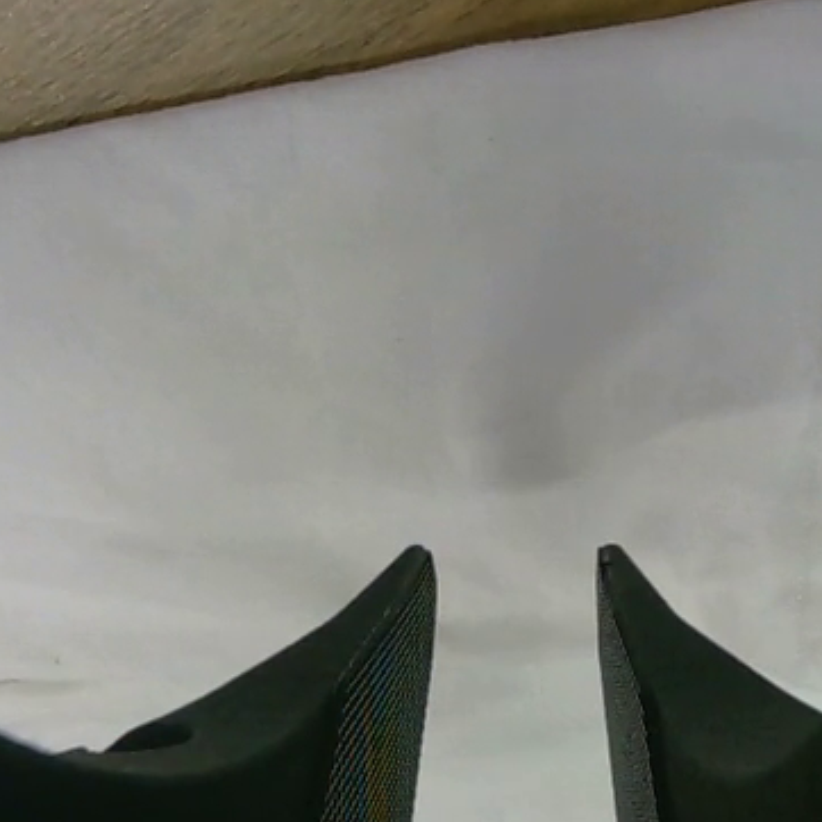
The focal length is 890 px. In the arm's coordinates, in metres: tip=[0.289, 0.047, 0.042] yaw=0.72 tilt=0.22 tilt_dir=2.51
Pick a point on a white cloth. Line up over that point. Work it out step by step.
White cloth: pixel (680, 291)
Going straight down, the gripper lands at: (521, 459)
Gap right in the image ≈ 0.027 m
Gap up in the image ≈ 0.036 m
Image right, in the arm's axes = (cos(yaw), sin(yaw)) = (cos(0.72), sin(0.72)) = (0.752, 0.659)
Image up, in the arm's axes = (-sin(yaw), cos(yaw)) = (-0.659, 0.752)
Move = gap right × image right + gap up × image up = 0.027 × (0.752, 0.659) + 0.036 × (-0.659, 0.752) = (-0.003, 0.045) m
Goal = tip + move = (0.289, 0.047) + (-0.003, 0.045) = (0.286, 0.092) m
Distance to move = √((-0.003)² + 0.045²) = 0.045 m
Already lined up (within 0.02 m)? 0.045 ≥ 0.02, so no
